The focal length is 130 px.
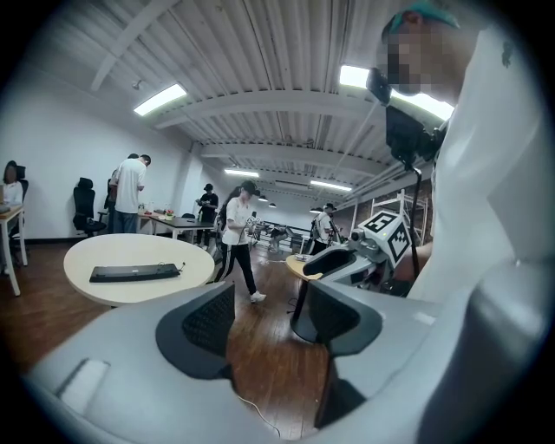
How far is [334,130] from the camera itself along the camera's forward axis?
5.733 feet

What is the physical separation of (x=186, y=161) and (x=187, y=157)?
0.407ft

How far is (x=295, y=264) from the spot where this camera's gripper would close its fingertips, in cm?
102.2

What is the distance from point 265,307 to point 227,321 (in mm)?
1444

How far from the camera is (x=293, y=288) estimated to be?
1772 millimetres

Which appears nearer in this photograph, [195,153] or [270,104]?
[270,104]

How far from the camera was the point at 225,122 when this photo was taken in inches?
79.51

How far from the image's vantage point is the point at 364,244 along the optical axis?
0.717ft

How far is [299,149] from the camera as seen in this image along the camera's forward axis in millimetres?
2488

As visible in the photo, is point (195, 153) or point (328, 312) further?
point (195, 153)

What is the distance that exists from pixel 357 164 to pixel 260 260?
9.215 ft

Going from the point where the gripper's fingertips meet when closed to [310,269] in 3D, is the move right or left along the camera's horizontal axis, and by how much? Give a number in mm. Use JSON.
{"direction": "right", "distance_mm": 62}

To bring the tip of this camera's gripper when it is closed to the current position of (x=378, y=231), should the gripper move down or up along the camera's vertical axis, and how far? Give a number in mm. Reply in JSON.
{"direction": "up", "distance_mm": 35}

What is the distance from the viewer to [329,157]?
2.38 m

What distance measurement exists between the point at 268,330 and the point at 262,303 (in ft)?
1.31

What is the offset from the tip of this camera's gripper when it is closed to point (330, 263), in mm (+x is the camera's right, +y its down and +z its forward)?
(109, 36, 151)

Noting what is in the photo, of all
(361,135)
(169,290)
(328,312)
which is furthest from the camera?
(361,135)

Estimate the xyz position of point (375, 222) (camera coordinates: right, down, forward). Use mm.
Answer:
(205, 2, 232)

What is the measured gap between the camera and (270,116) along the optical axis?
1.76 metres

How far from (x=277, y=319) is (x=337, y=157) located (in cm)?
283.5

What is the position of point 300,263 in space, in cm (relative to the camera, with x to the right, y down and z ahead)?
(21.8, 37.3, 112.8)

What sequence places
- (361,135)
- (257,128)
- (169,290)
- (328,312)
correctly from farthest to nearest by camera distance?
(257,128)
(361,135)
(169,290)
(328,312)

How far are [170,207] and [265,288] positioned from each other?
3.09 m

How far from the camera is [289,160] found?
8.589ft

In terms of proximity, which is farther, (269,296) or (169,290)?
(269,296)

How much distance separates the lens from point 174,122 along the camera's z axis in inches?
63.98

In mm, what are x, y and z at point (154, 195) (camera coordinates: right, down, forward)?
(-2709, -580, 2289)
